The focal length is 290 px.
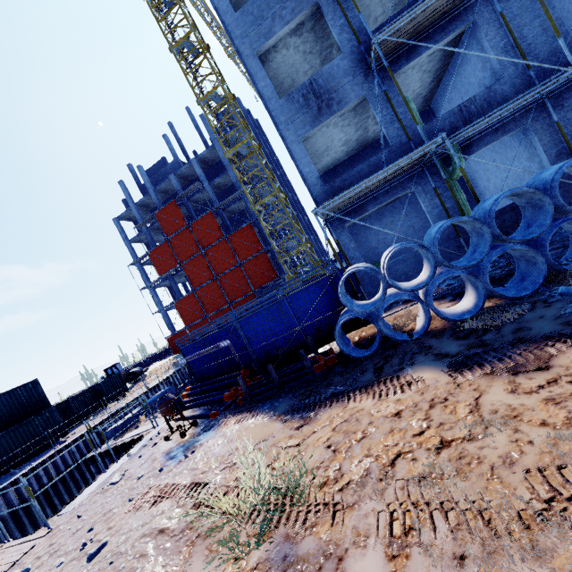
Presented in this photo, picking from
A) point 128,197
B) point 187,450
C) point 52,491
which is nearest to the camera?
point 187,450

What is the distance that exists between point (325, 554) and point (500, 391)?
10.6 feet

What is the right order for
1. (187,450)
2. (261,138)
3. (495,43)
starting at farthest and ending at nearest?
(261,138) → (495,43) → (187,450)

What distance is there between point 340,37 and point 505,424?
13411 millimetres

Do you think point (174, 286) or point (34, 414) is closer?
point (34, 414)

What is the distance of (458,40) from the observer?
37.9 ft

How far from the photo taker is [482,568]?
7.64ft

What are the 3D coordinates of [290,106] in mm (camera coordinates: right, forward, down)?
(201, 11711, -7338)

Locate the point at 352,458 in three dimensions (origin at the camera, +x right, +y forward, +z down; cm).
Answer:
(98, 419, 253)

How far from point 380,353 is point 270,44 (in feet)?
42.2

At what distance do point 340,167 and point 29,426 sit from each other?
2838cm

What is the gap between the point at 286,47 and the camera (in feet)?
42.7

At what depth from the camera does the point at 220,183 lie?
132 feet

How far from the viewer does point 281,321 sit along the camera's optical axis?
9.66 m

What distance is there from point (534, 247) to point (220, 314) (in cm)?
3593

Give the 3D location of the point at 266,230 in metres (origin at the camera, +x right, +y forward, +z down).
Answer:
(-1.63, 24.19, -4.72)

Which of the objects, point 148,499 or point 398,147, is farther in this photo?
point 398,147

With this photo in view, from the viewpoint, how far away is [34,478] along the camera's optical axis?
16.7 meters

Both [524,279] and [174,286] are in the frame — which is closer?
[524,279]

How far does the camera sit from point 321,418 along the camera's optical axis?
19.6 feet

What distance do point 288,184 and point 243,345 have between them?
42567mm

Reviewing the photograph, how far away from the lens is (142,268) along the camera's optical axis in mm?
43938

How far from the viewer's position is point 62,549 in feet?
19.0
